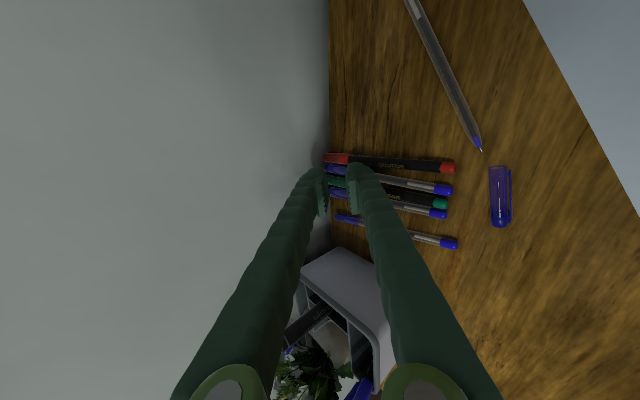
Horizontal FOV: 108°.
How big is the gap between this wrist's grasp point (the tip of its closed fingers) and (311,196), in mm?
51

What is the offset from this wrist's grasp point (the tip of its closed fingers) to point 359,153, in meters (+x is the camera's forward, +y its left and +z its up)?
(0.007, -0.023, 0.034)

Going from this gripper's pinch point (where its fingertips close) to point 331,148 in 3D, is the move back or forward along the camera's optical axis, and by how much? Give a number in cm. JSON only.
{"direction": "forward", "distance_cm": 3.7}

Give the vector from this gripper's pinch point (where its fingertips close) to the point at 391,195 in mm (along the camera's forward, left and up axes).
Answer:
(-18, -49, -10)

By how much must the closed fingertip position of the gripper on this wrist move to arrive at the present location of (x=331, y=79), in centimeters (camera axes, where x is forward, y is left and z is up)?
(0.1, 0.6, 10.7)

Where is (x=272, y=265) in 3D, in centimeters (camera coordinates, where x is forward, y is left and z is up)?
(10.4, 2.1, -3.0)

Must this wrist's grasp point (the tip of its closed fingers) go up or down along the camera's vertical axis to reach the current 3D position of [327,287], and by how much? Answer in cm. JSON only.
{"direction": "down", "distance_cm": 11.0}

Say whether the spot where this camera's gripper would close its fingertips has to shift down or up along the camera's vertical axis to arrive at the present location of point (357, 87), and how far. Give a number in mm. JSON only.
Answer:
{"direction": "up", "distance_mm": 90}

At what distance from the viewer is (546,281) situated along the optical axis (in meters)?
0.153

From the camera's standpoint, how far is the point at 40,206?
0.139 metres

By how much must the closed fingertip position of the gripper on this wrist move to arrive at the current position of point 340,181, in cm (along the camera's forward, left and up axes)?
(2.9, -0.6, 0.7)

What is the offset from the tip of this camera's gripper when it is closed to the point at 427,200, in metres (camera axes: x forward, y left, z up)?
(-0.043, -0.071, -0.014)

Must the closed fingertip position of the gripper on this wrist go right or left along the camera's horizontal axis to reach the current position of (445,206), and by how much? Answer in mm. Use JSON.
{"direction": "right", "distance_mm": 81}

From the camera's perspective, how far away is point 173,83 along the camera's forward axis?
0.159 metres

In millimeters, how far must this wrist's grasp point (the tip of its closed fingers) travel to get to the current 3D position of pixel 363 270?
110

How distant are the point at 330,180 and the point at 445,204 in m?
0.129

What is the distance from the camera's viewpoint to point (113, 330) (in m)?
0.191

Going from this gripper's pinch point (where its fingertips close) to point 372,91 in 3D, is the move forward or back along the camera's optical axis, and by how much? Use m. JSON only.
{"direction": "back", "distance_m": 0.030}
